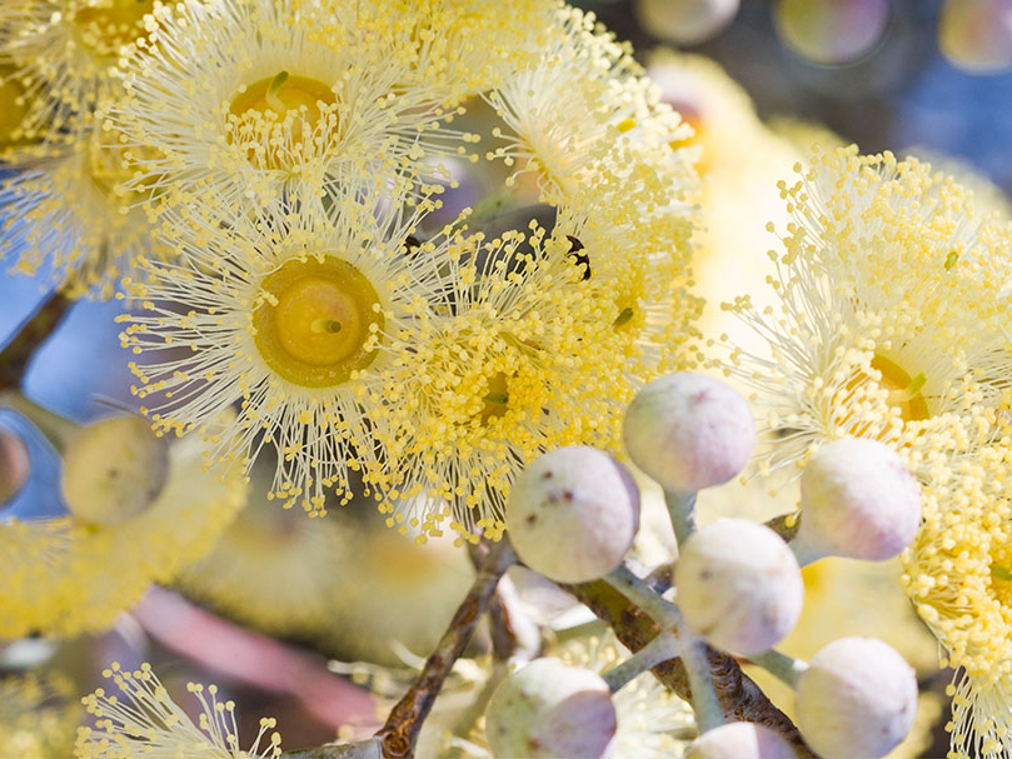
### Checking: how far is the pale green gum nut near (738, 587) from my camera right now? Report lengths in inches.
The distance between the lens and the pale green gum nut near (738, 587) is 4.3 in.

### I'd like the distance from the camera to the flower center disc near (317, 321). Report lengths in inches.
From the viewpoint of this photo, the flower center disc near (317, 321) is 5.3 in away.

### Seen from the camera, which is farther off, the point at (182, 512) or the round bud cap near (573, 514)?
In this photo, of the point at (182, 512) and the round bud cap near (573, 514), the more distant one is the point at (182, 512).

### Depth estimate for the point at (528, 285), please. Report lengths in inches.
The point at (528, 285) is at a depth of 5.2 in.

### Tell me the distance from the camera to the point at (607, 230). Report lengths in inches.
The point at (607, 230) has a depth from the camera of 5.4 in.

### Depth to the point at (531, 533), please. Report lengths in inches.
From the lens, the point at (531, 533) is about 4.4 in away.

